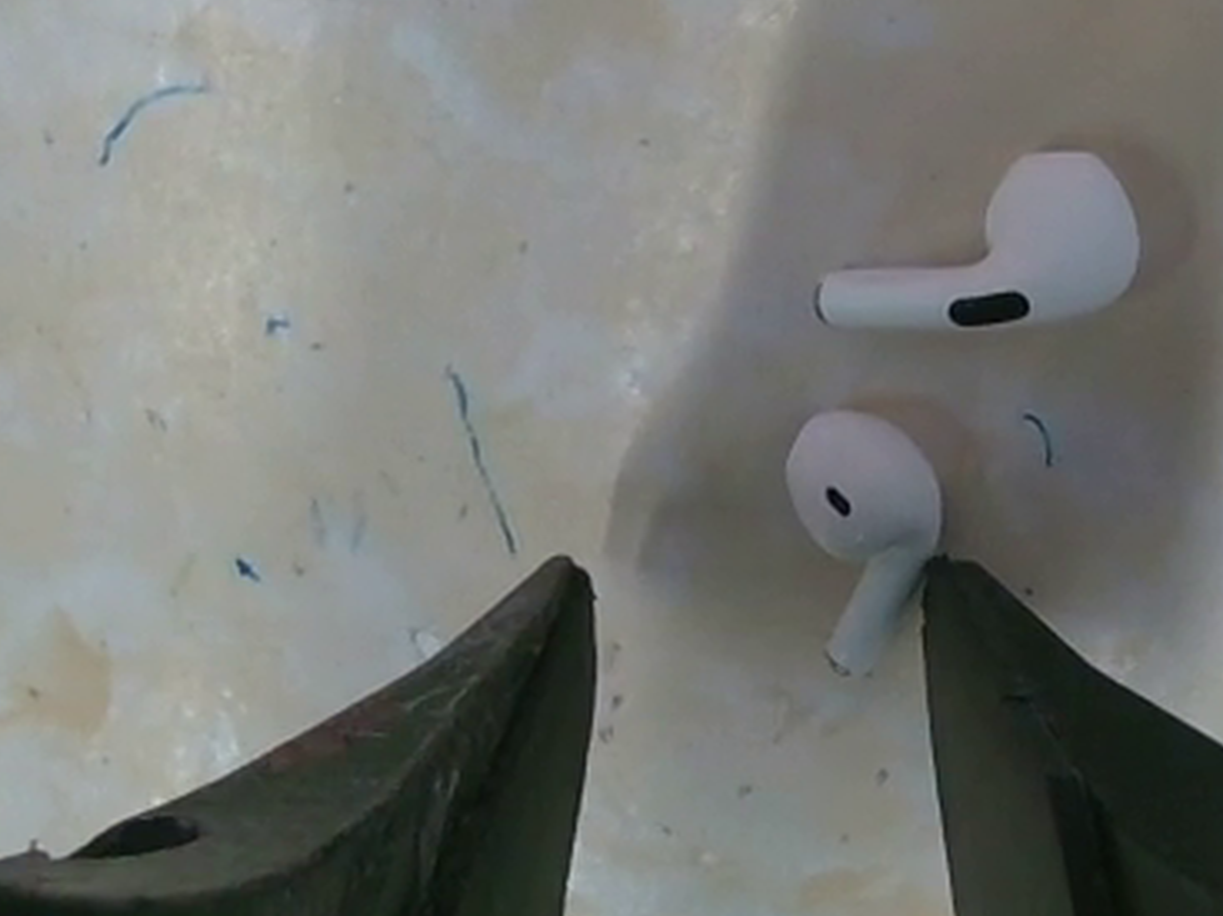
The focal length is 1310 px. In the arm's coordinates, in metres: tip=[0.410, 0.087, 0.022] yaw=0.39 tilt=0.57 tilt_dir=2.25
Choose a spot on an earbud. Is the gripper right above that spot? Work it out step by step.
Earbud: at (861, 484)
Going straight down, the gripper lands at: (776, 559)
Offset right in the image ≈ 0.010 m
Offset up in the image ≈ 0.012 m
Image right, in the arm's axes = (cos(yaw), sin(yaw)) = (cos(0.39), sin(0.39)) = (0.925, 0.380)
Image up, in the arm's axes = (-sin(yaw), cos(yaw)) = (-0.380, 0.925)
Move = offset right · image right + offset up · image up = 0.010 · (0.925, 0.380) + 0.012 · (-0.380, 0.925) = (0.005, 0.015) m
Target = tip + move = (0.410, 0.087) + (0.005, 0.015) = (0.415, 0.102) m
Length of the move = √(0.005² + 0.015²) = 0.016 m
Lined up (within 0.02 m)? 0.016 < 0.02, so yes
